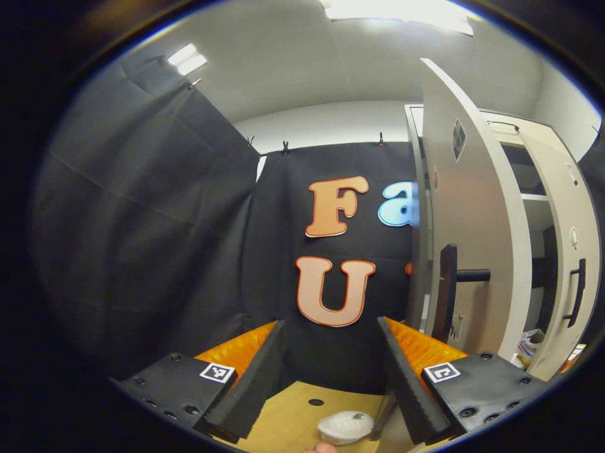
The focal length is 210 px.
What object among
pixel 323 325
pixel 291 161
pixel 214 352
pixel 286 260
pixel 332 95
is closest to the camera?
pixel 214 352

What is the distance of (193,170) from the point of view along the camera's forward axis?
2.196 feet

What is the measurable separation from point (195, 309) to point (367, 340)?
66.1 centimetres

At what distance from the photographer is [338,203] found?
2.934 ft

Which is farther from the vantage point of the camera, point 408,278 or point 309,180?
point 309,180

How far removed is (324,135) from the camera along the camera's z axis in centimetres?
131.6

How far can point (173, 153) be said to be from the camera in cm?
55.8

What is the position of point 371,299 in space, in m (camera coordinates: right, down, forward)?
(0.253, 0.316, 0.681)

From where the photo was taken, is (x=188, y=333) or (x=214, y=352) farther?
(x=188, y=333)

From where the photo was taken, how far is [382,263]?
71.2 centimetres

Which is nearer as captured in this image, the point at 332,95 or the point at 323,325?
the point at 323,325

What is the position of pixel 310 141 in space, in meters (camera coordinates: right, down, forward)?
(0.036, -0.639, 1.222)

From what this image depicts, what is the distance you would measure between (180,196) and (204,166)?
0.19 meters

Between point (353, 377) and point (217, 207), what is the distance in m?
1.00

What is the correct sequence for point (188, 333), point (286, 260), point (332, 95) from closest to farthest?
point (188, 333), point (286, 260), point (332, 95)

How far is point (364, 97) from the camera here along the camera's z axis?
1.81m

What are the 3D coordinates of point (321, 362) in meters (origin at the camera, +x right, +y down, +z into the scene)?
(0.057, 0.666, 0.685)

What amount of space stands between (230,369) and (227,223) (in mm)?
840

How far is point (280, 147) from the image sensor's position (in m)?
1.27

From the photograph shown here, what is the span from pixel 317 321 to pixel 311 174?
31.88 inches

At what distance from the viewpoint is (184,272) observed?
0.60 m

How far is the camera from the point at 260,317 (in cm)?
82.0

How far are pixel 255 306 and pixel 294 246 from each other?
1.186ft
